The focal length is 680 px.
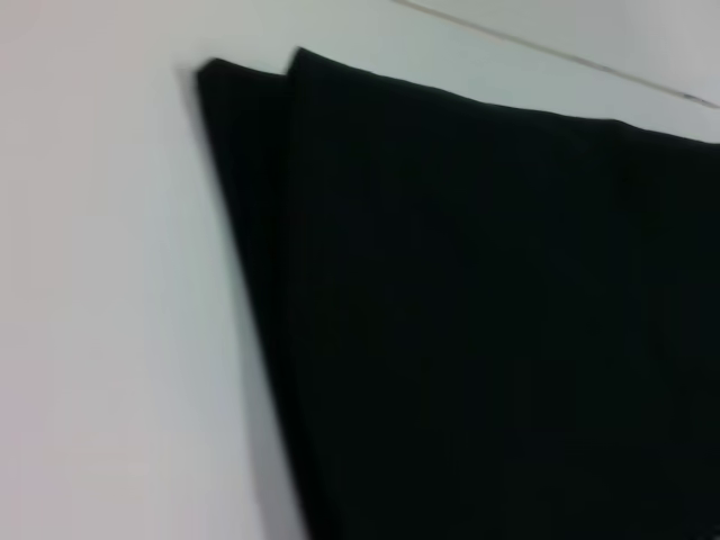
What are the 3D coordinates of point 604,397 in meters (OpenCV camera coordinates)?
(0.094, 0.046, 0.257)

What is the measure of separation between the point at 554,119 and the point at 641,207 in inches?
2.55

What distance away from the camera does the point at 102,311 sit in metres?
0.190

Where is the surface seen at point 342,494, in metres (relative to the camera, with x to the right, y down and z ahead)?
(-0.003, 0.060, 0.188)

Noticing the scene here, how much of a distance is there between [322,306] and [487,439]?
0.224 ft

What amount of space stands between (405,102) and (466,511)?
149 mm

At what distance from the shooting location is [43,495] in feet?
0.527

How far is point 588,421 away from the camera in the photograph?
0.247 metres

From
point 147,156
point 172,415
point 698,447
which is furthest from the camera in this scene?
point 698,447

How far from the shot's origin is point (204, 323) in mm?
204

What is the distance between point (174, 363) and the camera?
0.193 m

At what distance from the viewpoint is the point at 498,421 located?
0.224 meters

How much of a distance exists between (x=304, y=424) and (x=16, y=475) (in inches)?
2.88

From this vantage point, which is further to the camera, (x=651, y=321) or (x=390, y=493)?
(x=651, y=321)

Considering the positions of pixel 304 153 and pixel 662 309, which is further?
pixel 662 309

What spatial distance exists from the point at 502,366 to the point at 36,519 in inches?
5.85

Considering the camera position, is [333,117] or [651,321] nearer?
[333,117]

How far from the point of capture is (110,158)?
0.215m

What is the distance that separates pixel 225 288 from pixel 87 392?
0.053 m

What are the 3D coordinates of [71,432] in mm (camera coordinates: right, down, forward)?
(-69, 39, 170)

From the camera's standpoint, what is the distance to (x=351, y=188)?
230 mm

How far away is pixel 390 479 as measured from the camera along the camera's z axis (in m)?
0.196

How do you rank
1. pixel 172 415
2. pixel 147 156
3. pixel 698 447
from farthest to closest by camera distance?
1. pixel 698 447
2. pixel 147 156
3. pixel 172 415
